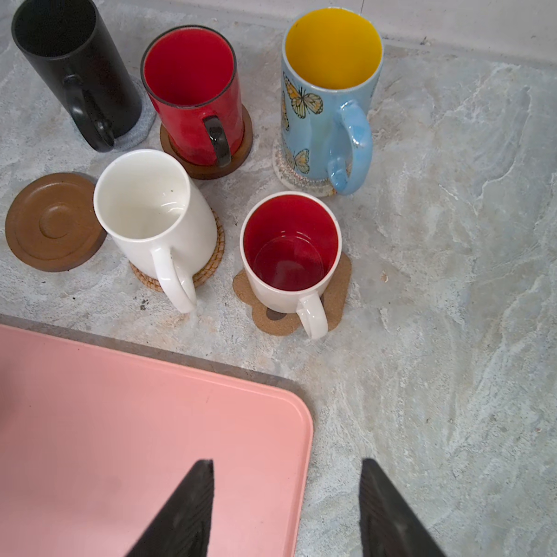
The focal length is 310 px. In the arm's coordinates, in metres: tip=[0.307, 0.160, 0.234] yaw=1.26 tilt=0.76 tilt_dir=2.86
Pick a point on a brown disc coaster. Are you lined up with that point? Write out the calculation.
Brown disc coaster: pixel (203, 172)
Spot straight below the gripper: (282, 424)
Gap right in the image ≈ -0.089 m
Gap up in the image ≈ 0.256 m
Image right, in the arm's axes = (cos(yaw), sin(yaw)) = (cos(1.26), sin(1.26)) = (0.306, 0.952)
Image up, in the arm's axes = (-sin(yaw), cos(yaw)) = (-0.952, 0.306)
Move = gap right × image right + gap up × image up = -0.089 × (0.306, 0.952) + 0.256 × (-0.952, 0.306) = (-0.271, -0.006) m
New position = tip + move = (0.307, 0.160) + (-0.271, -0.006) = (0.036, 0.154) m
Length of the move = √((-0.271)² + (-0.006)²) = 0.271 m
Lined up (within 0.02 m)? 0.271 ≥ 0.02, so no
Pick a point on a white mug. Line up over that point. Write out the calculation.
White mug: pixel (157, 244)
Spot straight below the gripper: (282, 424)
Gap right in the image ≈ -0.101 m
Gap up in the image ≈ 0.137 m
Image right, in the arm's axes = (cos(yaw), sin(yaw)) = (cos(1.26), sin(1.26)) = (0.306, 0.952)
Image up, in the arm's axes = (-sin(yaw), cos(yaw)) = (-0.952, 0.306)
Move = gap right × image right + gap up × image up = -0.101 × (0.306, 0.952) + 0.137 × (-0.952, 0.306) = (-0.161, -0.054) m
New position = tip + move = (0.307, 0.160) + (-0.161, -0.054) = (0.146, 0.106) m
Length of the move = √((-0.161)² + (-0.054)²) = 0.170 m
Lined up to begin with (within 0.02 m)? 0.170 ≥ 0.02, so no
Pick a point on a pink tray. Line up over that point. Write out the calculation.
Pink tray: pixel (101, 422)
Spot straight below the gripper: (282, 424)
Gap right in the image ≈ -0.178 m
Gap up in the image ≈ 0.004 m
Image right, in the arm's axes = (cos(yaw), sin(yaw)) = (cos(1.26), sin(1.26)) = (0.306, 0.952)
Image up, in the arm's axes = (-sin(yaw), cos(yaw)) = (-0.952, 0.306)
Move = gap right × image right + gap up × image up = -0.178 × (0.306, 0.952) + 0.004 × (-0.952, 0.306) = (-0.058, -0.168) m
New position = tip + move = (0.307, 0.160) + (-0.058, -0.168) = (0.249, -0.008) m
Length of the move = √((-0.058)² + (-0.168)²) = 0.178 m
Lined up to begin with (within 0.02 m)? 0.178 ≥ 0.02, so no
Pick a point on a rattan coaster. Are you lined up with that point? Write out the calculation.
Rattan coaster: pixel (206, 271)
Spot straight below the gripper: (282, 424)
Gap right in the image ≈ -0.081 m
Gap up in the image ≈ 0.146 m
Image right, in the arm's axes = (cos(yaw), sin(yaw)) = (cos(1.26), sin(1.26)) = (0.306, 0.952)
Image up, in the arm's axes = (-sin(yaw), cos(yaw)) = (-0.952, 0.306)
Move = gap right × image right + gap up × image up = -0.081 × (0.306, 0.952) + 0.146 × (-0.952, 0.306) = (-0.164, -0.032) m
New position = tip + move = (0.307, 0.160) + (-0.164, -0.032) = (0.143, 0.128) m
Length of the move = √((-0.164)² + (-0.032)²) = 0.167 m
Lined up (within 0.02 m)? 0.167 ≥ 0.02, so no
